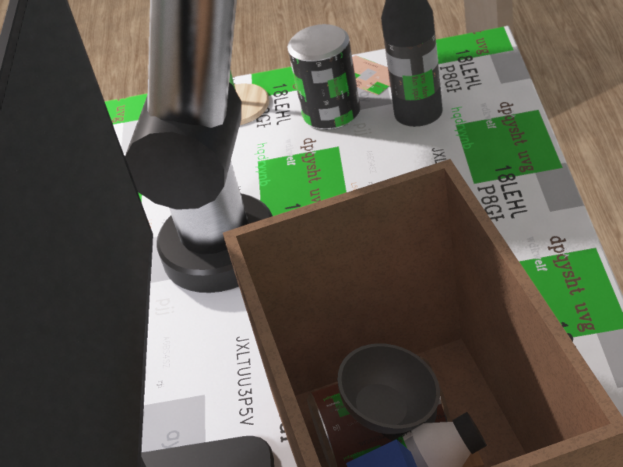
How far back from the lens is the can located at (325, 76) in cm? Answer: I'd estimate 124.1 cm.
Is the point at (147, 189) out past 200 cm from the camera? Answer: no
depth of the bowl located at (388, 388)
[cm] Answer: About 86.7 cm from the camera.
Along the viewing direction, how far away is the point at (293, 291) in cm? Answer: It's 91.3 cm away.
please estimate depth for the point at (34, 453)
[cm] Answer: I'd estimate 57.8 cm.
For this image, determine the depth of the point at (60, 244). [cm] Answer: It's roughly 69.2 cm from the lens.
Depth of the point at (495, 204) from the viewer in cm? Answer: 115.3 cm.
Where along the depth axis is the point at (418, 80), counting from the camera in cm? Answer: Around 122.9 cm.
